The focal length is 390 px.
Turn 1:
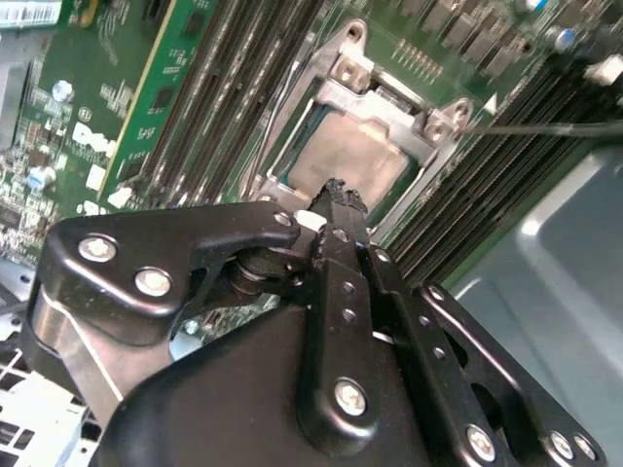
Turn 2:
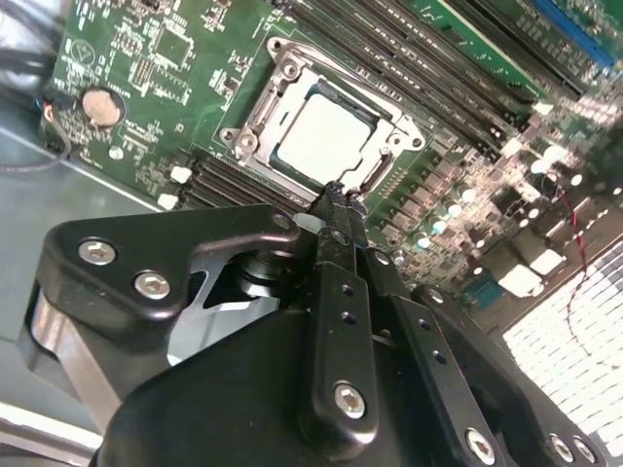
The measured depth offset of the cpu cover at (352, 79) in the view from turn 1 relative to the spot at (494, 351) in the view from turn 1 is 2 inches.
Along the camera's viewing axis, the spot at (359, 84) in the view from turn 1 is 6 inches out.
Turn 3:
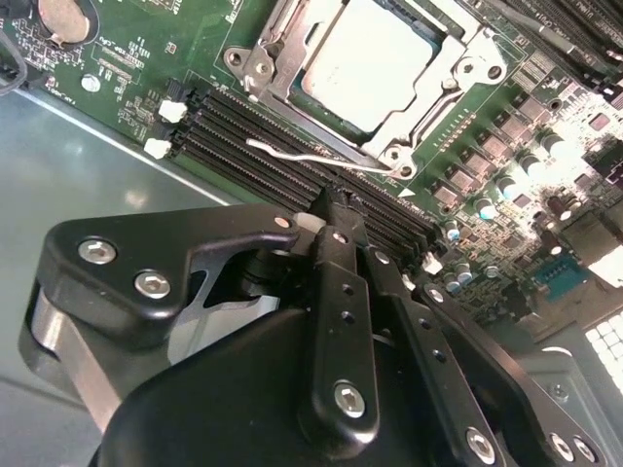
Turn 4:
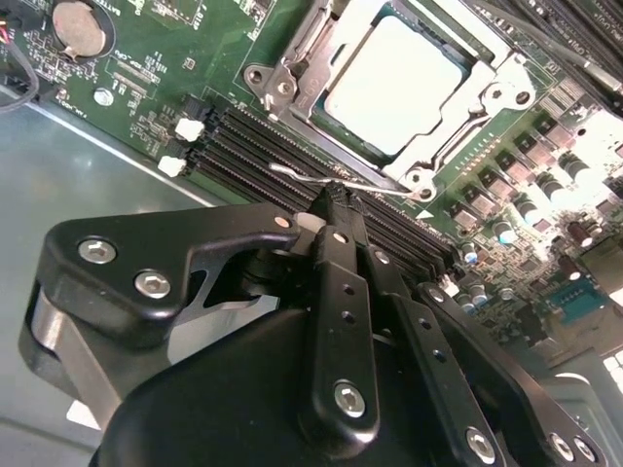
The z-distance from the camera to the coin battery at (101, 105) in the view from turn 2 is 8 inches.
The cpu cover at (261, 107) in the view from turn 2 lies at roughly 8 inches from the camera.
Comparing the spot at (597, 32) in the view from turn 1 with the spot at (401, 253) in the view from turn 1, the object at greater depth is the spot at (401, 253) in the view from turn 1.
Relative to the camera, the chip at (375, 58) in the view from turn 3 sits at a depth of 6 inches.
